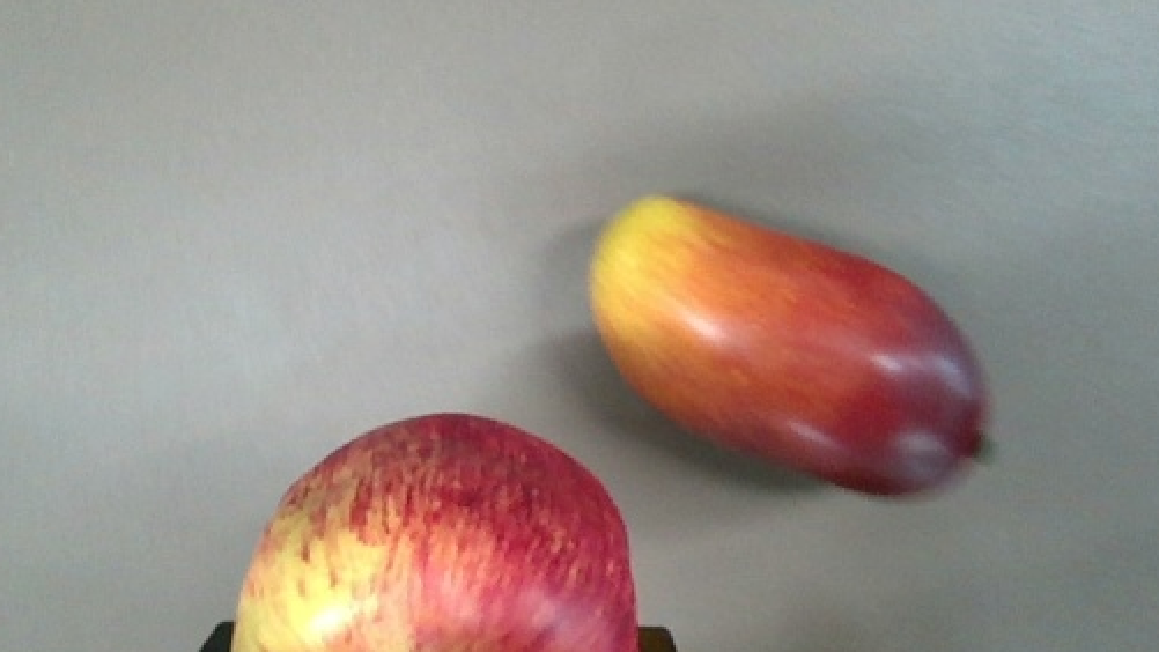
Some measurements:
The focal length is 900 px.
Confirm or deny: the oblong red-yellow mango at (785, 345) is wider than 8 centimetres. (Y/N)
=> N
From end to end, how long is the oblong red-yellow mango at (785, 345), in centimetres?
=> Around 11.6 centimetres
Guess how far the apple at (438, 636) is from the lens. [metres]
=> Around 0.122 metres
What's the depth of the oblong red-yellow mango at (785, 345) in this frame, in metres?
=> Around 0.236 metres
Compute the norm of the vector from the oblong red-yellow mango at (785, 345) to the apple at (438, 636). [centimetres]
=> Around 14.7 centimetres
